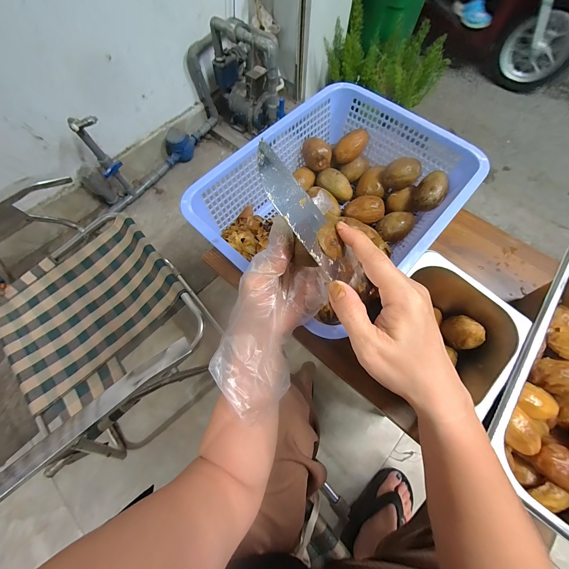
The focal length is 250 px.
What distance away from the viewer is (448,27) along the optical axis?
173.7 centimetres

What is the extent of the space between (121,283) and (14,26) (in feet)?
2.297

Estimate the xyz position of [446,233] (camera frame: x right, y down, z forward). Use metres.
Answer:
(0.297, -0.093, 0.452)

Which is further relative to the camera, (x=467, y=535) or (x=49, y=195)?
(x=49, y=195)

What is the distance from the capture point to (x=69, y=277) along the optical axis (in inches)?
24.88

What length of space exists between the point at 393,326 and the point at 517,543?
175mm

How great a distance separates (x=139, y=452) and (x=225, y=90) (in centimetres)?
140.6

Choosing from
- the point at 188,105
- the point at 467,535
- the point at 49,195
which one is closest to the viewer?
the point at 467,535

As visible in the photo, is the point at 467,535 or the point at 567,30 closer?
the point at 467,535

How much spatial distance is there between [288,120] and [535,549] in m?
0.533

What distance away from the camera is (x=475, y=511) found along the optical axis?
17.3cm

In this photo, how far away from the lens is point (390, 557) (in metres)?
0.362

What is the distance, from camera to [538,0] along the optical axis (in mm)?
1465

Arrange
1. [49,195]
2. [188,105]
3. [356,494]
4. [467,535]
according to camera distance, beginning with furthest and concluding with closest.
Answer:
[188,105]
[49,195]
[356,494]
[467,535]

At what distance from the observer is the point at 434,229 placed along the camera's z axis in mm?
318

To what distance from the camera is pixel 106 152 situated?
96.7cm

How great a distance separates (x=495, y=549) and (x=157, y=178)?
1365 mm

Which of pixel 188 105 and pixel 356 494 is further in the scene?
pixel 188 105

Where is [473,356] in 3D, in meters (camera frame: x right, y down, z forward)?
(0.252, 0.095, 0.328)

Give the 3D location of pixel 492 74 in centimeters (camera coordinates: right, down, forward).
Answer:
(153.5, -155.5, 182.5)

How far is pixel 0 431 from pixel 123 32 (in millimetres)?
1326

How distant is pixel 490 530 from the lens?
0.561ft

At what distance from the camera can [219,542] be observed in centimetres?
20.7
